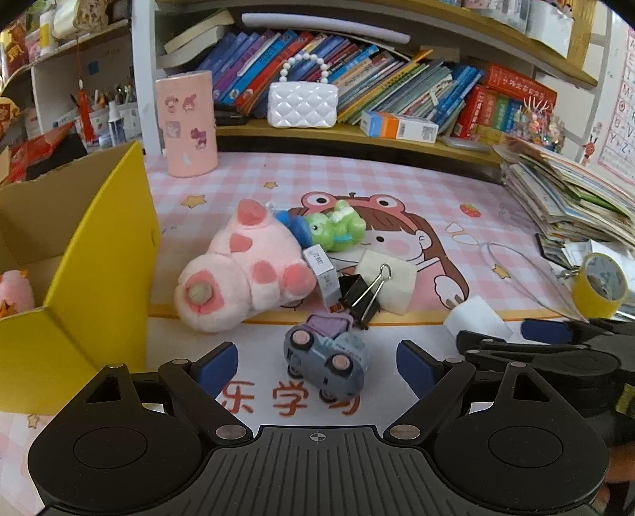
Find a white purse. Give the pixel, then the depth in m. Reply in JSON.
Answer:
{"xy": [303, 103], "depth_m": 0.458}

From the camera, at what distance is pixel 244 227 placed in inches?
8.12

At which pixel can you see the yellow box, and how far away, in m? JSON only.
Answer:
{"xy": [85, 278], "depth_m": 0.124}

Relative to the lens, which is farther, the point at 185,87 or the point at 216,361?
the point at 185,87

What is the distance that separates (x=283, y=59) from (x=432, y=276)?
0.470m

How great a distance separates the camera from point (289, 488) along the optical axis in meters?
0.044

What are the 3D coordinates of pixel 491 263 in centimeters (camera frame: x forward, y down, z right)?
(32.0, -1.1, 21.0)

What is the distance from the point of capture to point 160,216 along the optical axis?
33.4 cm

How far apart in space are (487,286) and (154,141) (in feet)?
1.958

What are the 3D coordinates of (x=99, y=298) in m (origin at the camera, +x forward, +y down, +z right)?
(0.138, 0.015, -0.128)

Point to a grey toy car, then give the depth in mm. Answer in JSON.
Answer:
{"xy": [326, 360], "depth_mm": 173}

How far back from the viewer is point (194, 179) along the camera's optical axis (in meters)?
0.410

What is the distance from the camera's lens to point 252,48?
16.98 inches

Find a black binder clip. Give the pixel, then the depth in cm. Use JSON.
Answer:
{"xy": [362, 295], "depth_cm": 22.6}

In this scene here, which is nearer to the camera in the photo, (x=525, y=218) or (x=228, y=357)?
(x=228, y=357)

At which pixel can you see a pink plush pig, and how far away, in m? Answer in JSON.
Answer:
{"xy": [241, 274], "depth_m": 0.195}

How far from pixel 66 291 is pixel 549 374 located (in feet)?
0.728

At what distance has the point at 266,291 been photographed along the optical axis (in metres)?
0.200

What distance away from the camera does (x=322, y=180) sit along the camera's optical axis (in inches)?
16.92

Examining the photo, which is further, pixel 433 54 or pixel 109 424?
pixel 433 54

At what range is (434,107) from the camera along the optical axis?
50.7cm

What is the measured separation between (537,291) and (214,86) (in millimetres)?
645

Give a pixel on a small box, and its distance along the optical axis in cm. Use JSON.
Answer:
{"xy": [323, 274], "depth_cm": 21.0}
